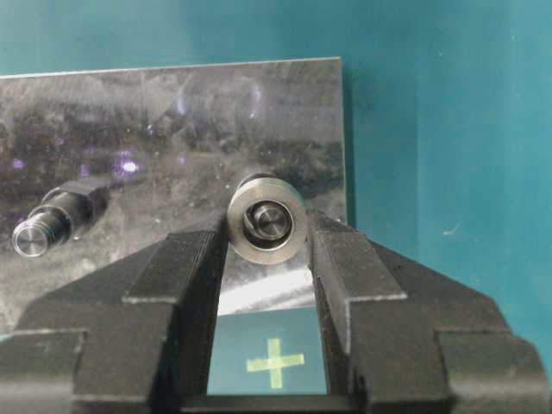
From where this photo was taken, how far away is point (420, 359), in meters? That's 0.079 m.
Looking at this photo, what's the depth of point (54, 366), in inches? 3.1 in or so.
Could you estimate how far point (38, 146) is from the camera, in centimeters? Depth: 20.8 cm.
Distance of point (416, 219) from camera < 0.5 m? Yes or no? yes
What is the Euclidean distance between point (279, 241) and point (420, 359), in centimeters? My estimate is 8.9 cm.
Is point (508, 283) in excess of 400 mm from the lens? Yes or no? no
